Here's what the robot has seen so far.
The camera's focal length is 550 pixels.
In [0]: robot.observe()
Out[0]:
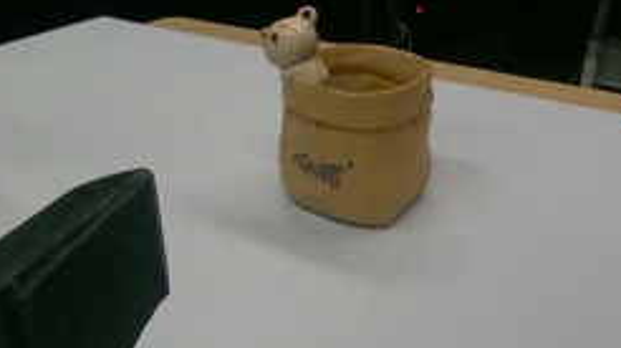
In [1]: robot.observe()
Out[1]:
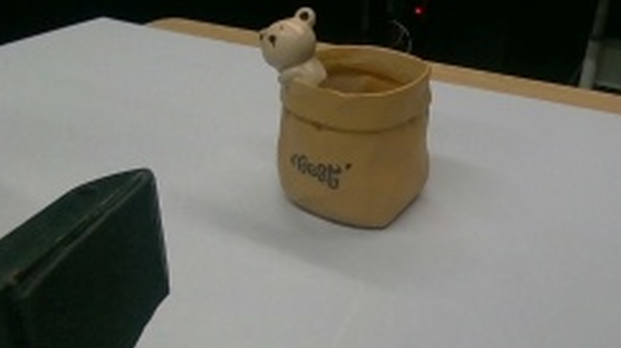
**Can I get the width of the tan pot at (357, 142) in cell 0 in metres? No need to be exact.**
roughly 0.07 m

